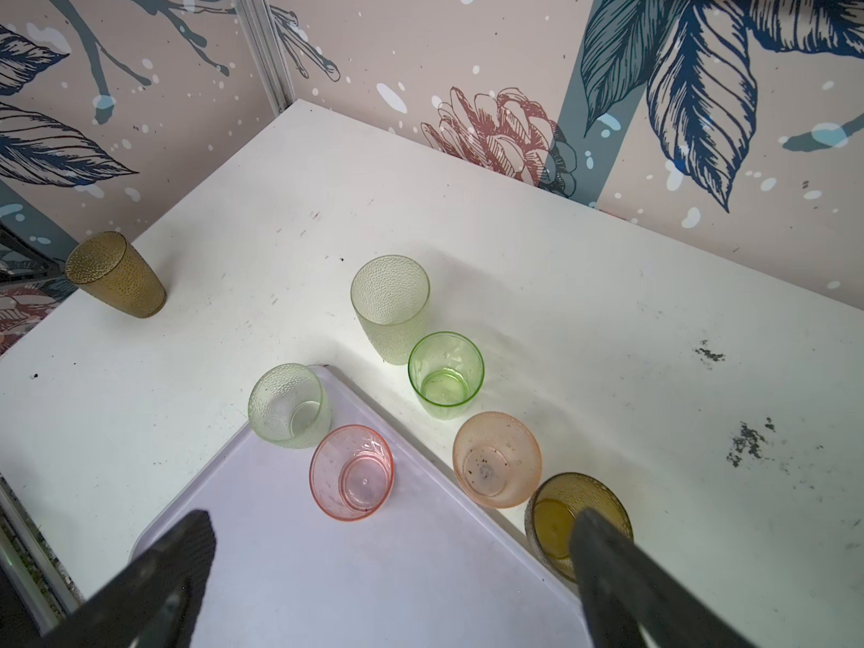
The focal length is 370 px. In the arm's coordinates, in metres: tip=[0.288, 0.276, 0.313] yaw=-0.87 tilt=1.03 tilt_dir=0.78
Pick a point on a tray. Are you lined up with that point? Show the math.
Tray: at (324, 589)
Going straight down, the gripper lands at: (427, 550)
Error right in the picture ≈ -0.097 m
Error up in the picture ≈ -0.028 m
Picture right, in the arm's axes = (cos(yaw), sin(yaw)) = (cos(-0.87), sin(-0.87)) = (0.645, -0.764)
Picture up, in the arm's axes = (-sin(yaw), cos(yaw)) = (0.764, 0.645)
Move = error right · picture right + error up · picture up = -0.097 · (0.645, -0.764) + (-0.028) · (0.764, 0.645) = (-0.084, 0.056) m
Goal = tip + move = (0.288, 0.276) + (-0.084, 0.056) = (0.204, 0.332) m
Length of the move = √((-0.084)² + 0.056²) = 0.101 m
Lined up (within 0.02 m)? 0.101 ≥ 0.02, so no
